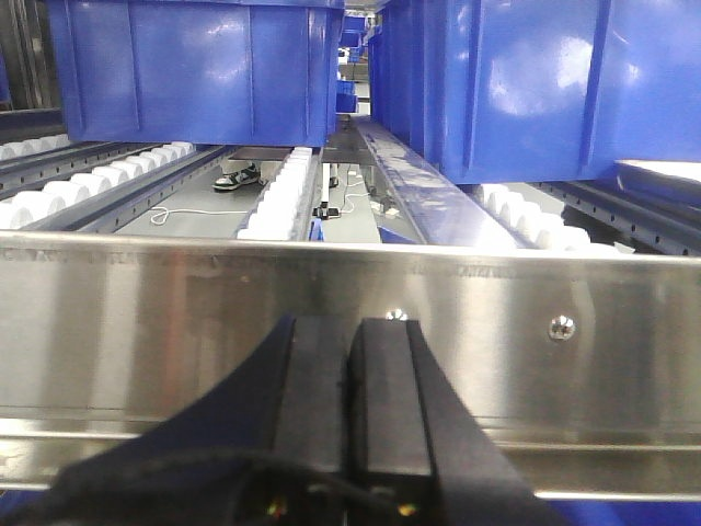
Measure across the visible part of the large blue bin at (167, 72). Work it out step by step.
True span ≈ 32.5 cm
Edges: (58, 72), (335, 72)
Span in pixels = 335 − 58 = 277 px
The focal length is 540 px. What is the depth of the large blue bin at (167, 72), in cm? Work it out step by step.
Distance from the camera = focal length × true span / span in pixels = 540 × 32.5 / 277 = 63.4 cm
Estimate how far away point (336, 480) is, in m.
0.071
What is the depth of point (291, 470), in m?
0.069
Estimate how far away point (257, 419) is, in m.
0.077
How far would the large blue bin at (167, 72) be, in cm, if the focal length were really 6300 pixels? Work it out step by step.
Distance from the camera = focal length × true span / span in pixels = 6300 × 32.5 / 277 = 739.2 cm
